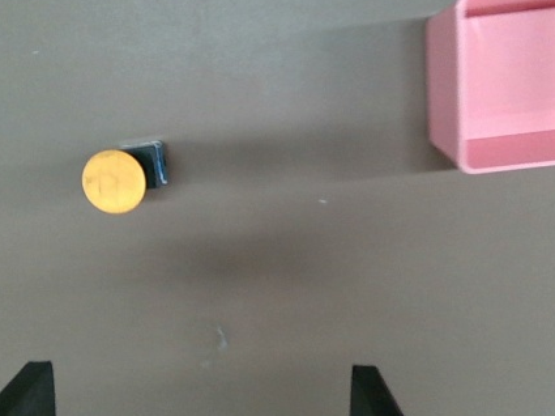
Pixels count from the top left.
Sliding the pink box located at (541, 68) straight sideways out of the frame, which way is the shorter trip, left or right? Right.
Suppose you trimmed away the right half of the picture. Would most of the pink box located at (541, 68) remain? No.
